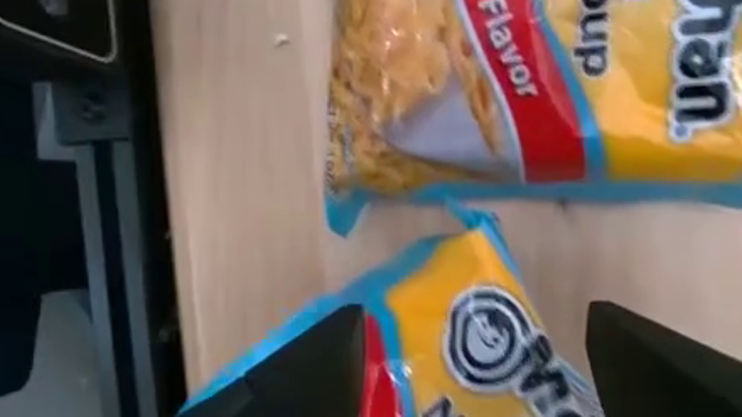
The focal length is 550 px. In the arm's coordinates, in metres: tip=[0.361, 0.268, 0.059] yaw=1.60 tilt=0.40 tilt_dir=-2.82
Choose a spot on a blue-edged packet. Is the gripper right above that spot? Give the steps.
Blue-edged packet: pixel (496, 411)
Where the gripper would land: (480, 325)
Gap right in the image: about 0.003 m
Gap up in the image: about -0.018 m
Image right, in the arm's axes = (cos(yaw), sin(yaw)) = (cos(1.60), sin(1.60)) = (-0.029, 1.000)
Image up, in the arm's axes = (-sin(yaw), cos(yaw)) = (-1.000, -0.029)
Move = gap right * image right + gap up * image up = 0.003 * (-0.029, 1.000) + (-0.018) * (-1.000, -0.029) = (0.018, 0.004) m
New position = tip + move = (0.361, 0.268) + (0.018, 0.004) = (0.379, 0.272) m
Distance to move = sqrt(0.018^2 + 0.004^2) = 0.018 m
Lined up (within 0.02 m)? 0.018 < 0.02, so yes
